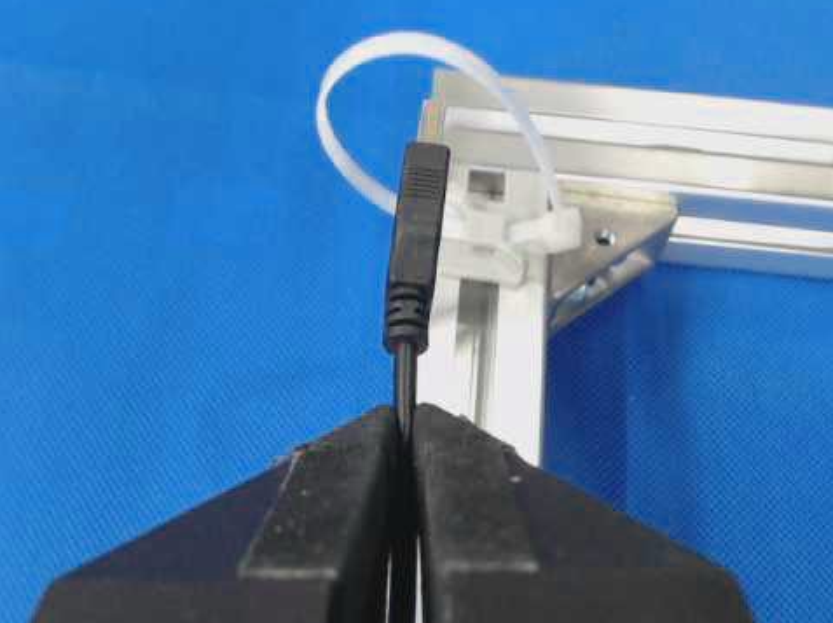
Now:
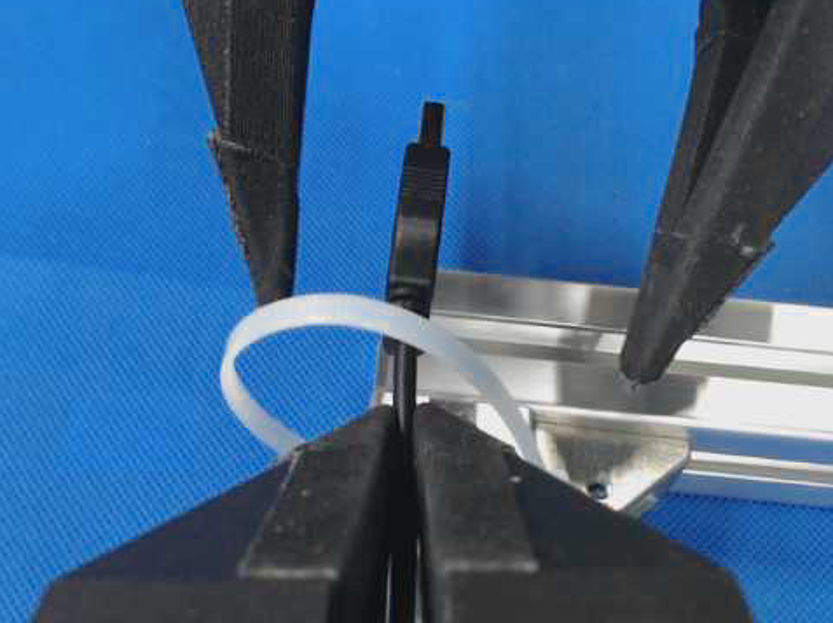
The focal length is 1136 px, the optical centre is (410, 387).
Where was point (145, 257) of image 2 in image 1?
[236, 80]
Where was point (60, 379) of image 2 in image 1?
[169, 173]
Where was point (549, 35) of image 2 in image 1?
out of view
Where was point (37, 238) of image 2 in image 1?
[145, 64]
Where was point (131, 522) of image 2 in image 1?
[232, 280]
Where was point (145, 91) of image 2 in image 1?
out of view
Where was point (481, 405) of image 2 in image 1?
[518, 174]
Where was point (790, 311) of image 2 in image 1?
[772, 107]
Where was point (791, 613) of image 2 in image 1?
[769, 356]
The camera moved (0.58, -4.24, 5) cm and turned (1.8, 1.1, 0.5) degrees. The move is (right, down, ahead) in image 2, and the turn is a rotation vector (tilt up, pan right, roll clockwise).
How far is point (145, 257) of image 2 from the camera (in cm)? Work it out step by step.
Same point in image 1: (236, 80)
Lens distortion: small
Corrected for the turn = (236, 80) rotated by (-1.8, -1.1, -0.5) degrees = (213, 119)
Shift in y = 119 - 257 = -138 px
Pixels from centre = 119 - 387 = -268 px
Depth = (focal length * move down - pixels from centre * move ahead) / shift = (1136 * (-4.24) - (-268) * 5) / (-138) = (-4816.64 - (-1340)) / (-138) = -3476.64 / (-138) = 25.2 cm
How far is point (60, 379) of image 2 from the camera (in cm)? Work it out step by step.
Same point in image 1: (169, 173)
Lens distortion: small
Corrected for the turn = (169, 173) rotated by (-1.8, -1.1, -0.5) degrees = (146, 211)
Shift in y = 211 - 379 = -168 px
Pixels from centre = 211 - 387 = -176 px
Depth = (focal length * move down - pixels from centre * move ahead) / shift = (1136 * (-4.24) - (-176) * 5) / (-168) = (-4816.64 - (-880)) / (-168) = -3936.64 / (-168) = 23.4 cm
